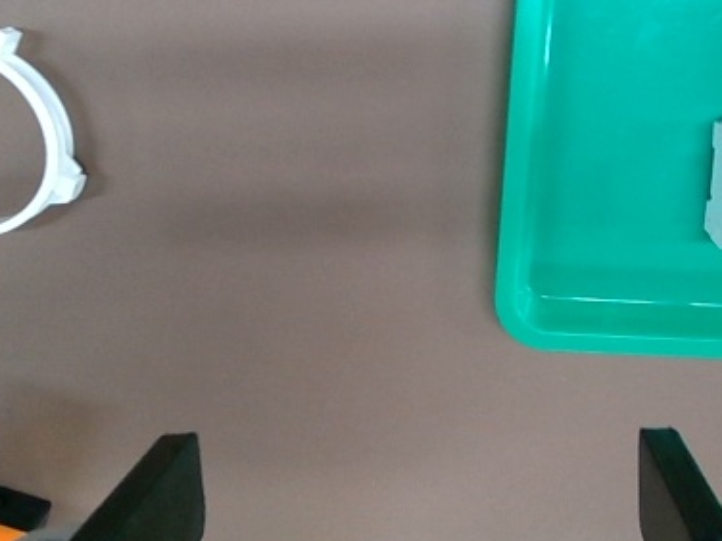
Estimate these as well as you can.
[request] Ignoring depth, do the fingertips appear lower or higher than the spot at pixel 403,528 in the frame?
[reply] Higher.
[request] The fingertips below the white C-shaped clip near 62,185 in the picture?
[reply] Yes.
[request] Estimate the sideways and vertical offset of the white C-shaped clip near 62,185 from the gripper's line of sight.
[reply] 23.7 cm to the left, then 1.9 cm up.
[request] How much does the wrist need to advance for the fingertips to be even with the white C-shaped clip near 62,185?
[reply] 29.8 cm.
